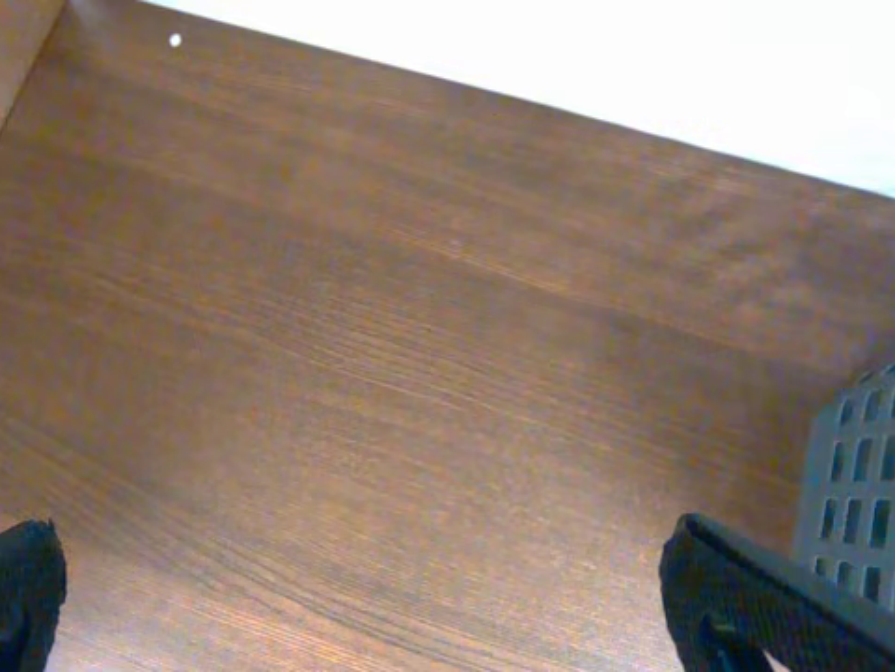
depth of the basket at <894, 469>
0.314 m.
The basket at <894, 469> is to the right of the end effector, true? Write 1 for yes and 0 for no.
1
